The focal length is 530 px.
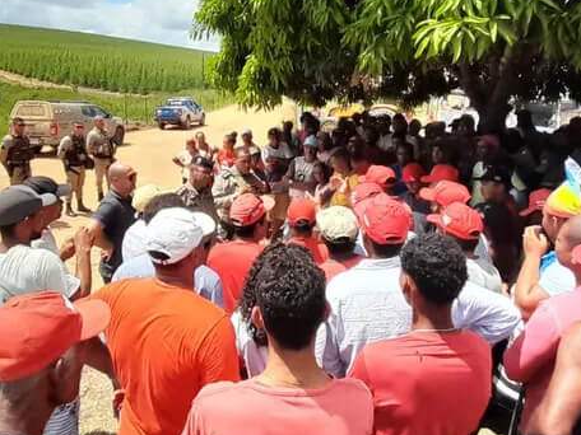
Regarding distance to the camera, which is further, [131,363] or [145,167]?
[145,167]

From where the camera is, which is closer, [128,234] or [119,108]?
[128,234]

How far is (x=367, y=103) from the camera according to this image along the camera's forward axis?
10227 millimetres

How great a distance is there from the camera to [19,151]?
7.46 meters

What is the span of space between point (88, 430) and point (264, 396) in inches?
111

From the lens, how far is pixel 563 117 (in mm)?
16089

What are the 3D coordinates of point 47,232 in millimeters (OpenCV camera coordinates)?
(-1602, 86, 3378)

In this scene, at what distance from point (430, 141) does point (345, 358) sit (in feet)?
19.5

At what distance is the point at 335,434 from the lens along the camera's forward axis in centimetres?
148

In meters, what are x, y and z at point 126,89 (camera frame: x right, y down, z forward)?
(-15.96, -12.50, 48.92)

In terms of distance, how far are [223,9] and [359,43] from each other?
9.38 feet

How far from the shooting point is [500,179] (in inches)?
172

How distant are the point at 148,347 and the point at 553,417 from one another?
1.37 meters

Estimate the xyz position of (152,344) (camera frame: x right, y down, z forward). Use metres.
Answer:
(-0.52, 0.46, 1.96)

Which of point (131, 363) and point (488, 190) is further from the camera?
point (488, 190)

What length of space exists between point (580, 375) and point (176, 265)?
1.45m

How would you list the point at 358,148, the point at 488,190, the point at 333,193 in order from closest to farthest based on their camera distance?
the point at 488,190, the point at 333,193, the point at 358,148

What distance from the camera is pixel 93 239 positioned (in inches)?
144

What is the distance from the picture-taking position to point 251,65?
6679 millimetres

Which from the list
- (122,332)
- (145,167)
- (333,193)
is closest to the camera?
(122,332)

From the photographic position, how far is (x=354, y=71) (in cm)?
727

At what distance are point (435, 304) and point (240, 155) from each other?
5397mm

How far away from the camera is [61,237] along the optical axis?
25.2ft
